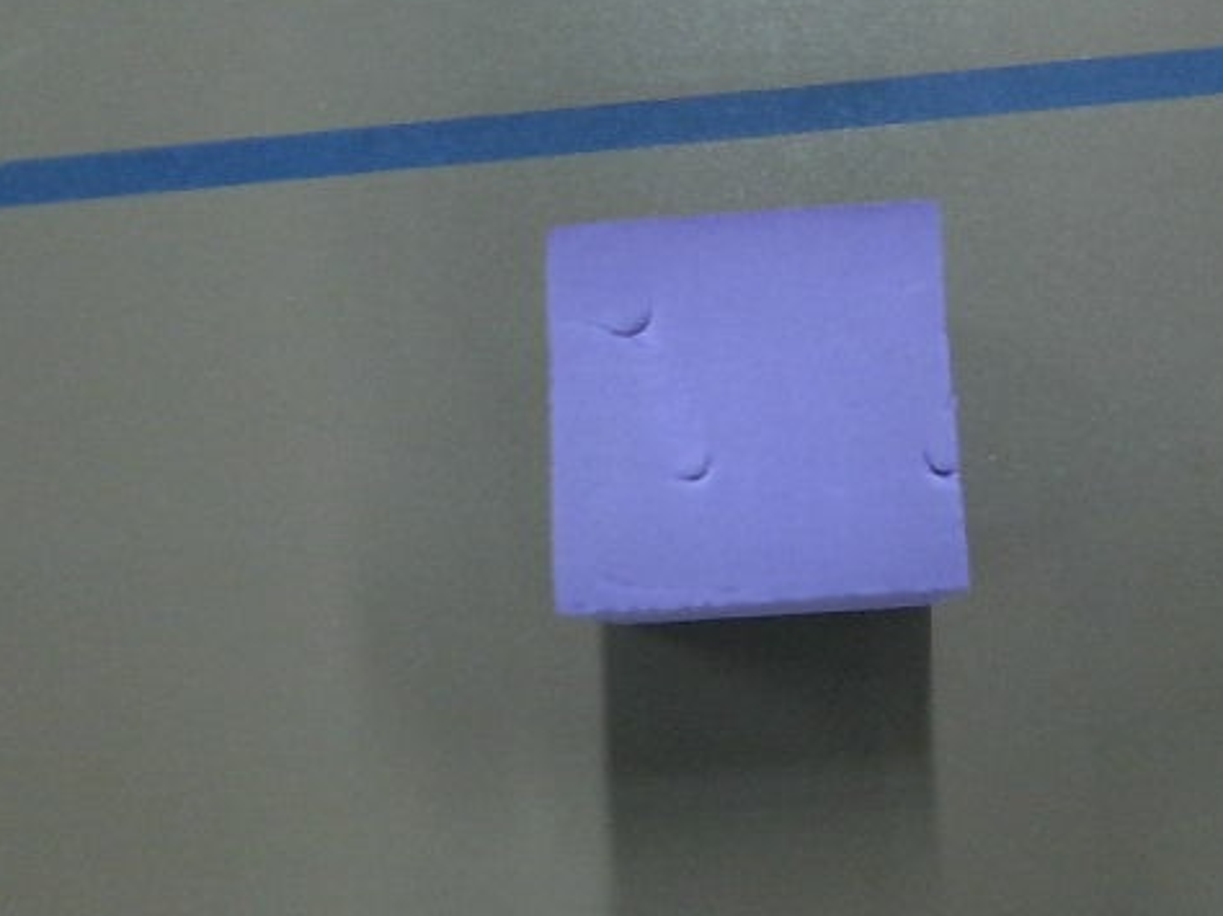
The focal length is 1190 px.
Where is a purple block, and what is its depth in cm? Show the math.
Position in the image: (752, 406)
Edges: (552, 425), (952, 401)
Size in pixels = √((952 − 552)² + (425 − 401)²) = 401 px
Actual size ≈ 6.0 cm
Depth = focal length × actual size / size in pixels = 1190 × 6.0 / 401 = 17.8 cm
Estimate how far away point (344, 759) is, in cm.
23.3
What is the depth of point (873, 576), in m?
0.173
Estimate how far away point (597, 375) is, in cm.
18.0
